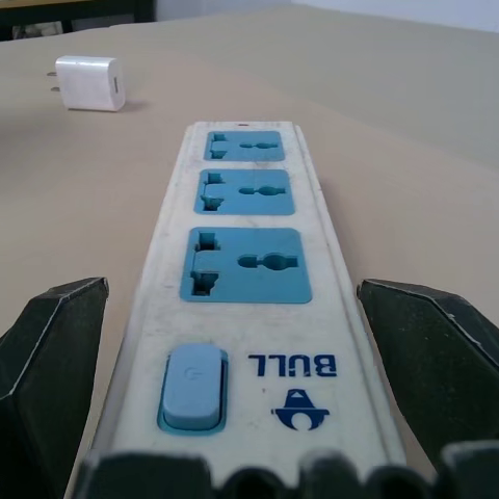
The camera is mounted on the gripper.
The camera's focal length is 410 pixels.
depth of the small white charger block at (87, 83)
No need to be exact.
approx. 29 cm
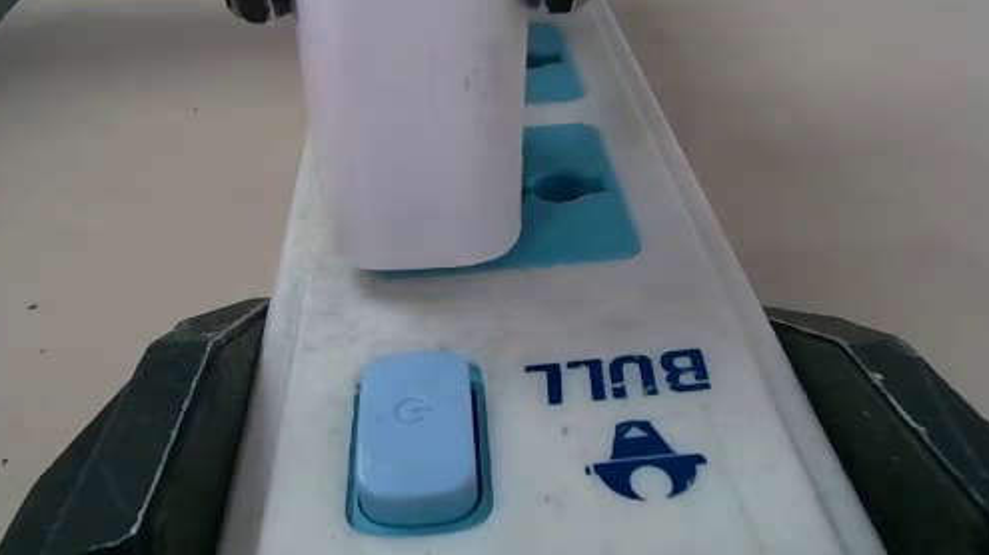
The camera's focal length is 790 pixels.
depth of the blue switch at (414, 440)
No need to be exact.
approx. 7 cm
